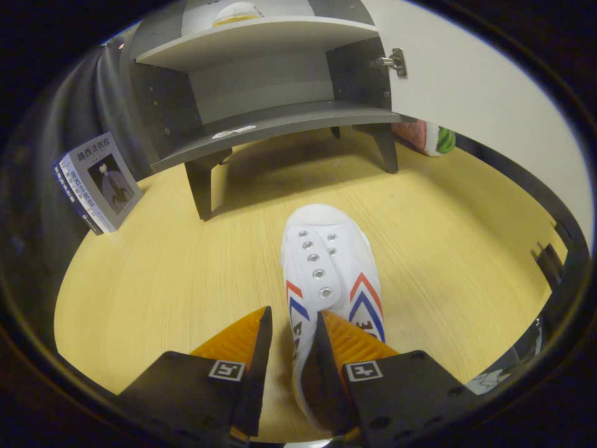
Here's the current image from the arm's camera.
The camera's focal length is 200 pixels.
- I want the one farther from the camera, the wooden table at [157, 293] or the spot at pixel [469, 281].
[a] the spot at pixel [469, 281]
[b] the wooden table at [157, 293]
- [b] the wooden table at [157, 293]
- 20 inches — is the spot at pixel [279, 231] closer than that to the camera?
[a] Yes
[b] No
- [a] Yes
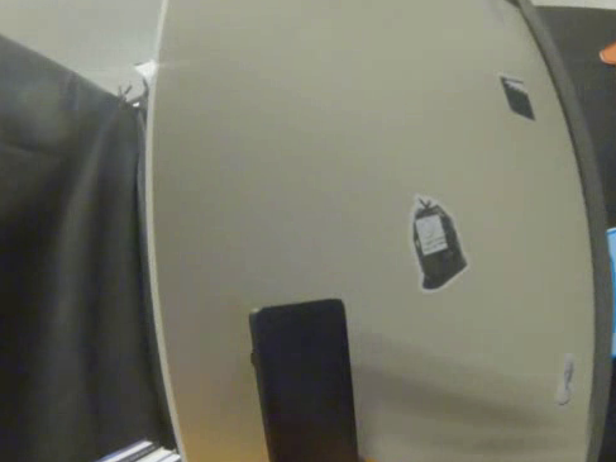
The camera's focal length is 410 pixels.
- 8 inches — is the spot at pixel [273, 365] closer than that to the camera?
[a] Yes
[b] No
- [a] Yes
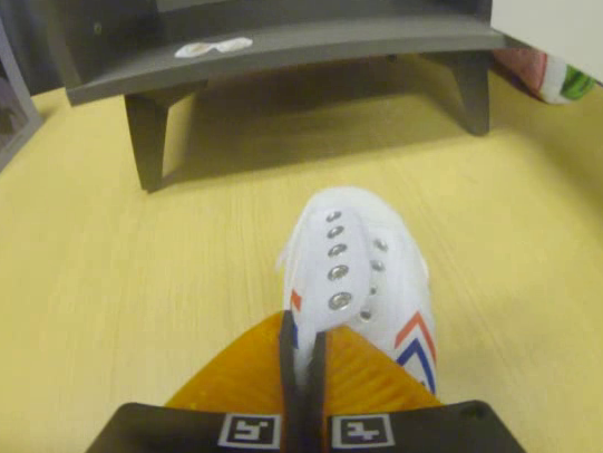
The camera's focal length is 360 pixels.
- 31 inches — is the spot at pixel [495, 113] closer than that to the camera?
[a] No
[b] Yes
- [b] Yes
